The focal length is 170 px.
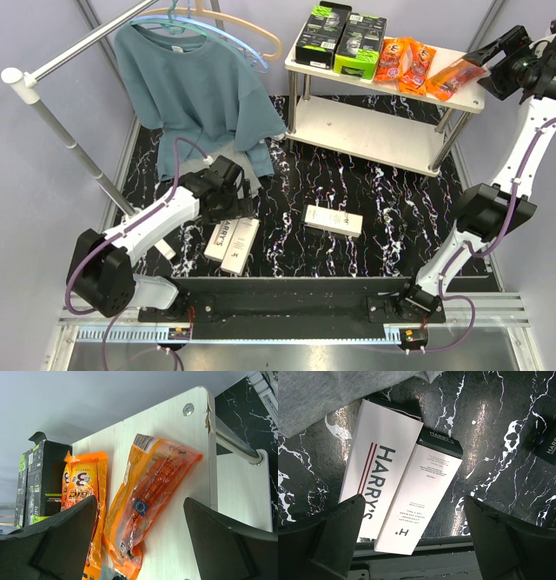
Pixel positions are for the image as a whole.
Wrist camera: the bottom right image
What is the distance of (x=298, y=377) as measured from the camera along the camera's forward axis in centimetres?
13.5

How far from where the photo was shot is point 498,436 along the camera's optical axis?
0.222 meters

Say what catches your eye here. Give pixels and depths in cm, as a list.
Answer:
- shirt [321, 396]: 13.6 cm
- black marbled table [504, 436]: 22.3 cm

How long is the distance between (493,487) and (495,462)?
0.044 meters

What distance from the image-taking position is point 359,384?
138 mm

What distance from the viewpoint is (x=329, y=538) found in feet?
0.285

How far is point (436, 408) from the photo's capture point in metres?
0.192

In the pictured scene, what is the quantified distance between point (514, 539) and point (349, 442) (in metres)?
0.183

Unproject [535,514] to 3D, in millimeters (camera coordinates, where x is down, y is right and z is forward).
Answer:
(68, 217, 310)

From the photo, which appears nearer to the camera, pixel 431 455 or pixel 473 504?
pixel 473 504

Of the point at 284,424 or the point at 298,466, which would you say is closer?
the point at 284,424

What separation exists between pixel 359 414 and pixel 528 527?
0.511 ft

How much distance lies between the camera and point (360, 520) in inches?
5.42

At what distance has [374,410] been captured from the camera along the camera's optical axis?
15.0 centimetres

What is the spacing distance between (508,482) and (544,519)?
0.141m

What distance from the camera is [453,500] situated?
10.27 inches

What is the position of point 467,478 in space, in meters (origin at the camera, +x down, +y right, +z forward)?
(0.002, 0.072, 0.246)

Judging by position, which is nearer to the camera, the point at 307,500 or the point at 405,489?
the point at 405,489
